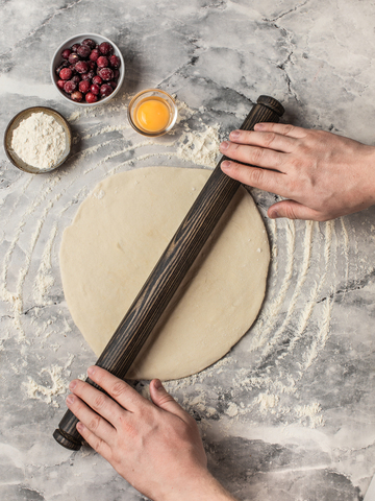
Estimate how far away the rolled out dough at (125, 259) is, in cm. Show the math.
Edge pixels: (164, 166), (164, 380)
Physical size ≈ 26.8 cm
Apparent size = 380 − 166 = 214 px
Focal length ≈ 610 px
Distance from the camera = focal length × physical size / apparent size = 610 × 26.8 / 214 = 76.4 cm
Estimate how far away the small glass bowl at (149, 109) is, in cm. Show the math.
Edge pixels: (127, 112), (177, 112)
Physical size ≈ 6.3 cm
Apparent size = 177 − 127 = 50 px
Distance from the camera = focal length × physical size / apparent size = 610 × 6.3 / 50 = 76.9 cm
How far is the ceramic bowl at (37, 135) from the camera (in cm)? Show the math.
Edge pixels: (3, 140), (71, 140)
Physical size ≈ 8.3 cm
Apparent size = 71 − 3 = 68 px
Distance from the camera = focal length × physical size / apparent size = 610 × 8.3 / 68 = 74.5 cm
